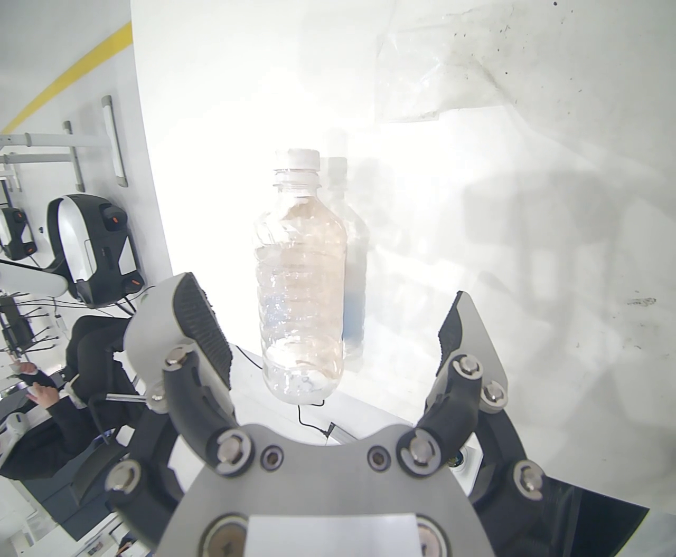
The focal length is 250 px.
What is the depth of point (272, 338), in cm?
18.1
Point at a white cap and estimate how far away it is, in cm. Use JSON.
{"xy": [292, 159], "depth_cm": 14.5}
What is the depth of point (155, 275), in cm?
155.4
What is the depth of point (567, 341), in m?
0.141
